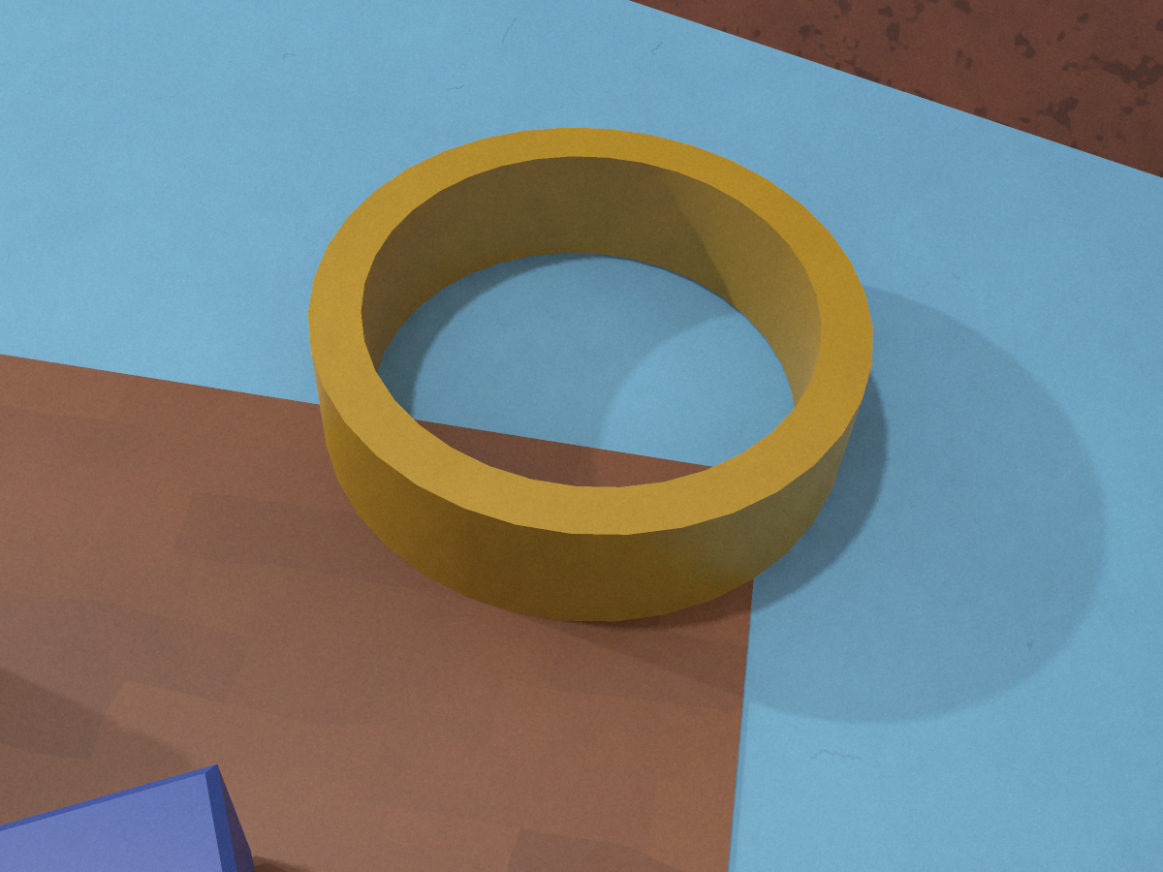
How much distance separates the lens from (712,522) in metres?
0.188

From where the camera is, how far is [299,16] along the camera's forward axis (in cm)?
30.3

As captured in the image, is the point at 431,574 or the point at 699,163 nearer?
the point at 431,574

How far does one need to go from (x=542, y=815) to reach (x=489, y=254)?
4.41 inches

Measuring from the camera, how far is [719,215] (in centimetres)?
23.8

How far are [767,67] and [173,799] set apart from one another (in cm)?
21.7

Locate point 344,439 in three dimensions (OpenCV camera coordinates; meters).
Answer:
(-0.037, 0.001, 0.200)

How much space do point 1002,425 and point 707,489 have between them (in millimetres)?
73

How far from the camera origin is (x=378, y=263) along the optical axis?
0.724 feet

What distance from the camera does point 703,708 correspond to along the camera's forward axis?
195 millimetres

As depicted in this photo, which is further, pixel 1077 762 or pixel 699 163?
pixel 699 163

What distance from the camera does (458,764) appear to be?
187 millimetres

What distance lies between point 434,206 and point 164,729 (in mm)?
100

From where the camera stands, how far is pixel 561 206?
247mm

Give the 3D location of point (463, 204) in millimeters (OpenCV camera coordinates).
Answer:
(-22, -42, 236)

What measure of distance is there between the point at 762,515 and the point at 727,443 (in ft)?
0.117

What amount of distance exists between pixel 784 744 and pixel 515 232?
4.36 inches

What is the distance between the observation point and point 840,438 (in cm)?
19.9

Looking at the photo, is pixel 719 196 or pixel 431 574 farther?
pixel 719 196

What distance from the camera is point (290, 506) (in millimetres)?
214

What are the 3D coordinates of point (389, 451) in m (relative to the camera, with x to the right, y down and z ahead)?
(-0.029, 0.002, 0.192)
